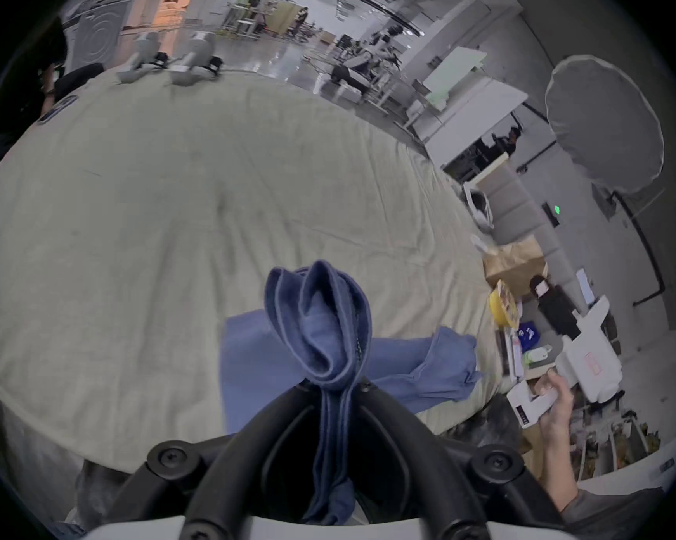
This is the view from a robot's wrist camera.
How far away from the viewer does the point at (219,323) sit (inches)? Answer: 7.6
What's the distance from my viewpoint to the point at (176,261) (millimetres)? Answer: 192
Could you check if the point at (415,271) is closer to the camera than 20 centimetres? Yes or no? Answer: No
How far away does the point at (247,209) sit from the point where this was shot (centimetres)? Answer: 27.5
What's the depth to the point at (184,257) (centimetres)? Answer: 19.9
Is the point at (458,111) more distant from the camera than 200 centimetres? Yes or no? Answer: Yes
